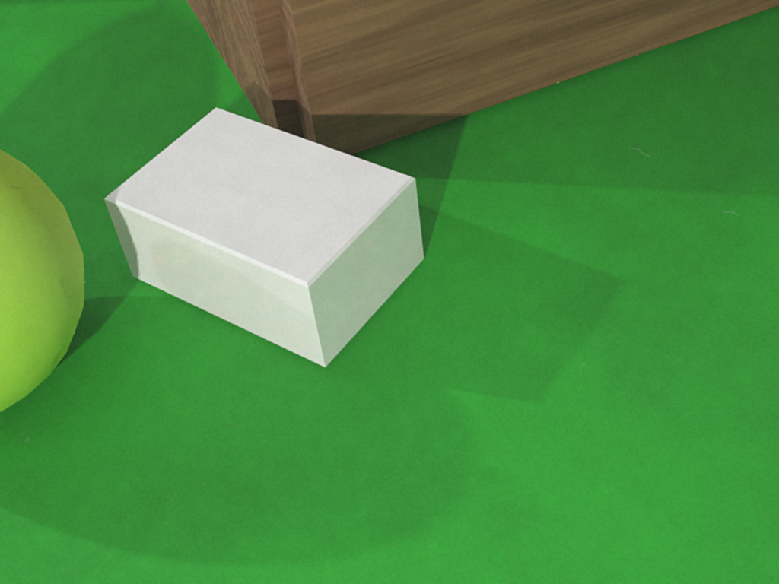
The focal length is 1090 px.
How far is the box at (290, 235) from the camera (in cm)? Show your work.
True size ≈ 7.8 cm
Edge pixels: (144, 166), (398, 286)
Apparent size = sqrt((398 - 144)^2 + (286 - 166)^2) = 281 px
Distance = focal length * true size / apparent size = 1090 * 7.8 / 281 = 30.3 cm
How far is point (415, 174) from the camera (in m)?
0.34
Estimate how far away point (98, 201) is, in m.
0.34
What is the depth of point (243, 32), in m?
0.34
